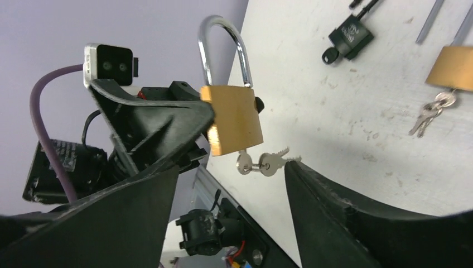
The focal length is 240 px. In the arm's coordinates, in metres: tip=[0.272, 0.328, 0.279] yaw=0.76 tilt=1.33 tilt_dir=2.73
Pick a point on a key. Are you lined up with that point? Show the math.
Key: at (430, 109)
Going straight down, the gripper lands at: (417, 177)
Error right in the picture ≈ 0.028 m
Error up in the picture ≈ 0.080 m
Picture right, in the arm's axes = (cos(yaw), sin(yaw)) = (cos(0.76), sin(0.76)) = (0.725, 0.689)
Picture up, in the arm's axes = (-sin(yaw), cos(yaw)) = (-0.689, 0.725)
Move = error right × picture right + error up × picture up = 0.028 × (0.725, 0.689) + 0.080 × (-0.689, 0.725) = (-0.035, 0.077) m
New position = tip + move = (0.272, 0.328) + (-0.035, 0.077) = (0.237, 0.405) m
Distance to move = √((-0.035)² + 0.077²) = 0.085 m
Lined up (within 0.02 m)? 0.085 ≥ 0.02, so no
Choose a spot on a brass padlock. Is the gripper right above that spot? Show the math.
Brass padlock: at (235, 134)
Going straight down, the gripper lands at: (417, 177)
Error right in the picture ≈ -0.023 m
Error up in the picture ≈ 0.025 m
Picture right, in the arm's axes = (cos(yaw), sin(yaw)) = (cos(0.76), sin(0.76)) = (0.725, 0.689)
Picture up, in the arm's axes = (-sin(yaw), cos(yaw)) = (-0.689, 0.725)
Move = error right × picture right + error up × picture up = -0.023 × (0.725, 0.689) + 0.025 × (-0.689, 0.725) = (-0.034, 0.002) m
New position = tip + move = (0.272, 0.328) + (-0.034, 0.002) = (0.238, 0.330) m
Distance to move = √((-0.034)² + 0.002²) = 0.034 m
Lined up (within 0.02 m)? 0.034 ≥ 0.02, so no
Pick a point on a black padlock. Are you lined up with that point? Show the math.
Black padlock: at (350, 37)
Going straight down, the gripper lands at: (417, 177)
Error right in the picture ≈ -0.046 m
Error up in the picture ≈ 0.212 m
Picture right, in the arm's axes = (cos(yaw), sin(yaw)) = (cos(0.76), sin(0.76)) = (0.725, 0.689)
Picture up, in the arm's axes = (-sin(yaw), cos(yaw)) = (-0.689, 0.725)
Move = error right × picture right + error up × picture up = -0.046 × (0.725, 0.689) + 0.212 × (-0.689, 0.725) = (-0.179, 0.122) m
New position = tip + move = (0.272, 0.328) + (-0.179, 0.122) = (0.093, 0.450) m
Distance to move = √((-0.179)² + 0.122²) = 0.217 m
Lined up (within 0.02 m)? 0.217 ≥ 0.02, so no
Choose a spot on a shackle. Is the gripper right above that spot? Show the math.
Shackle: at (214, 19)
Going straight down, the gripper lands at: (417, 177)
Error right in the picture ≈ -0.013 m
Error up in the picture ≈ 0.109 m
Picture right, in the arm's axes = (cos(yaw), sin(yaw)) = (cos(0.76), sin(0.76)) = (0.725, 0.689)
Picture up, in the arm's axes = (-sin(yaw), cos(yaw)) = (-0.689, 0.725)
Move = error right × picture right + error up × picture up = -0.013 × (0.725, 0.689) + 0.109 × (-0.689, 0.725) = (-0.085, 0.070) m
New position = tip + move = (0.272, 0.328) + (-0.085, 0.070) = (0.187, 0.398) m
Distance to move = √((-0.085)² + 0.070²) = 0.110 m
Lined up (within 0.02 m)? 0.110 ≥ 0.02, so no
